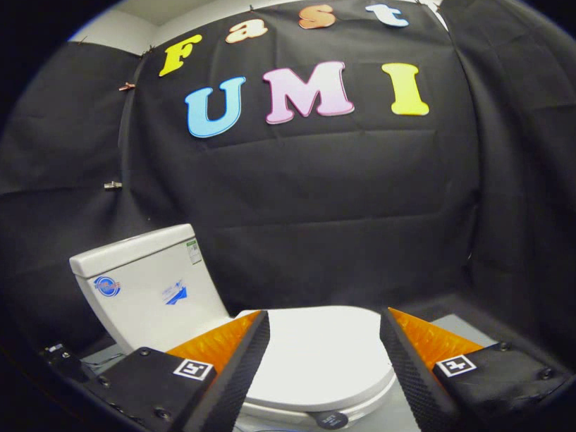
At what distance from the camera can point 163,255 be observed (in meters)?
0.474

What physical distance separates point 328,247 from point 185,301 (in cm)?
60.1

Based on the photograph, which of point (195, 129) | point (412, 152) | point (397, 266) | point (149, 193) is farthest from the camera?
point (149, 193)

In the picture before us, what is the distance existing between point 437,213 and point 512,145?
18.37 inches

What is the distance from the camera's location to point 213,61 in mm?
909

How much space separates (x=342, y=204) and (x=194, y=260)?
57.4 centimetres

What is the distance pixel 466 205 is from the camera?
76.5 centimetres

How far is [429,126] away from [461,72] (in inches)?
17.13

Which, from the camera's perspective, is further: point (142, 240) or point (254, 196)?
point (254, 196)

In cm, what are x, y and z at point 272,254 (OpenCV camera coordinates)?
(-6.9, 18.7, 96.6)

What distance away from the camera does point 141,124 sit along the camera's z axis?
1.046 m

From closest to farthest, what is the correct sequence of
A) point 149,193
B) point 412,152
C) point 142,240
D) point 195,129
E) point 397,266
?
point 142,240, point 412,152, point 397,266, point 195,129, point 149,193

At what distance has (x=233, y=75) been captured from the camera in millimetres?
894

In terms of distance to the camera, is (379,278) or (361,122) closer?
(361,122)

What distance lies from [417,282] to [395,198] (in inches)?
18.04

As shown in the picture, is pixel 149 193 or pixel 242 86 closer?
pixel 242 86

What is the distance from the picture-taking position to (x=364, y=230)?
86.9 cm

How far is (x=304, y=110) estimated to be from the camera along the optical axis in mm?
842

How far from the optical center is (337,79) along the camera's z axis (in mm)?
792

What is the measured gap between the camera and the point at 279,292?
3.292 ft

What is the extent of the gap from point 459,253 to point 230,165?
3.649 ft

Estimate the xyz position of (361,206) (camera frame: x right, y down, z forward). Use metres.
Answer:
(0.279, -0.041, 0.853)

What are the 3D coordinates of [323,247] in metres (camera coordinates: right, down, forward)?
(0.140, 0.147, 0.916)
